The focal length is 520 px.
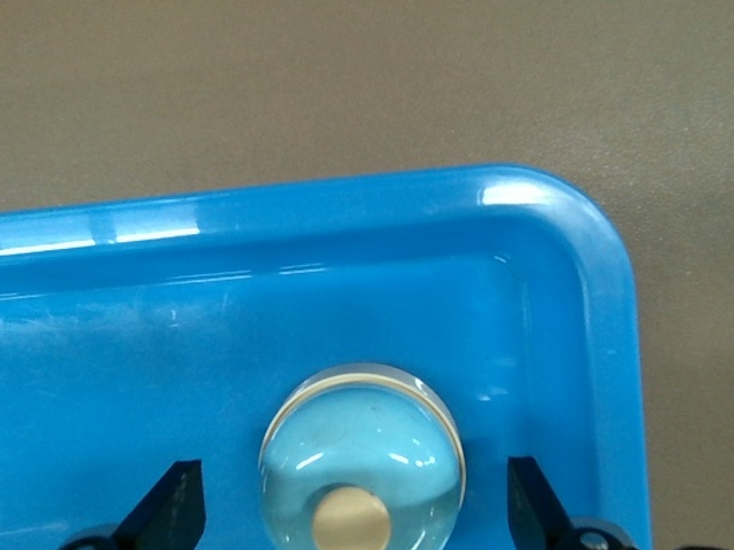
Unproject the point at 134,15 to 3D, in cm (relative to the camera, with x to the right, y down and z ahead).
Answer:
(-7.6, -8.5, 17.2)

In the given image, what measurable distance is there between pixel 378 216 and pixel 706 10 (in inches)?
4.98

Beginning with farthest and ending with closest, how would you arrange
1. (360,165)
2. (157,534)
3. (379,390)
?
(360,165) → (379,390) → (157,534)

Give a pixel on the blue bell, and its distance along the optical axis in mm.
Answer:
[360,477], 133 mm

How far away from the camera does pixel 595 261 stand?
5.24 inches

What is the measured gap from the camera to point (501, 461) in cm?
16.5

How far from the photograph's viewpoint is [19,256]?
145 mm

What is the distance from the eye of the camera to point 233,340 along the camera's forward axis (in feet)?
0.565

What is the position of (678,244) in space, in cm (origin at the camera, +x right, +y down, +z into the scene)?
(10.0, -1.0, 16.2)

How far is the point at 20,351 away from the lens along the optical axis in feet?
0.585

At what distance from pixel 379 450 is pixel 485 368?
4.8 centimetres

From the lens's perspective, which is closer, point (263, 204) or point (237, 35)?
point (263, 204)

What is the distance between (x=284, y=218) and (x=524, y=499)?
0.094 m

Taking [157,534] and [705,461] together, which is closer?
[157,534]

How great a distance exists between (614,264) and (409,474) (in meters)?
0.077

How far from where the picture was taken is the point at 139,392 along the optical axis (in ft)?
0.576

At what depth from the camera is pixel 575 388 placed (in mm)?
142

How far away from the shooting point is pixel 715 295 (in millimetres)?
162
